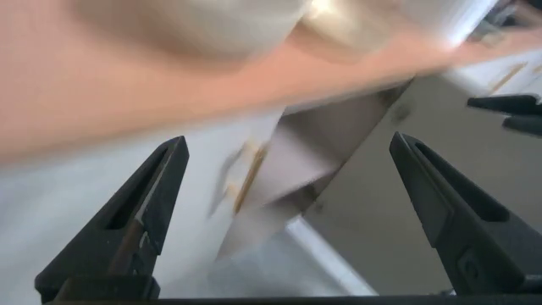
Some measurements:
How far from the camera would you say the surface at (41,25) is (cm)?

20

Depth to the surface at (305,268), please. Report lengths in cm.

97

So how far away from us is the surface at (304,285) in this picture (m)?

0.93

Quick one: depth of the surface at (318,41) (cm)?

35

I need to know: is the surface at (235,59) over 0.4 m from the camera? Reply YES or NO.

NO

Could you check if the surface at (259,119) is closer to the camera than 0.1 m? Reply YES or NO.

NO

